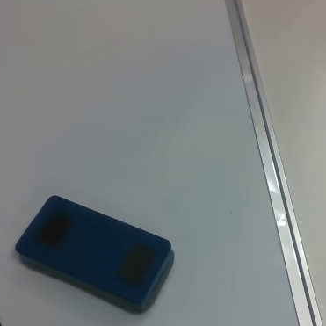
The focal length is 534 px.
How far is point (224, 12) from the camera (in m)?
0.58
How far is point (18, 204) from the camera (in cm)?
45.4
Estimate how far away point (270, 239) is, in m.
0.44
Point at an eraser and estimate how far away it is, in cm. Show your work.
Position in the image: (95, 253)
Endpoints: (31, 223), (163, 282)
Size in the image = sqrt((163 - 31)^2 + (282 - 223)^2) = 145 px
Actual size: about 11.1 cm
Depth = focal length * actual size / size in the image = 534 * 11.1 / 145 = 40.9 cm
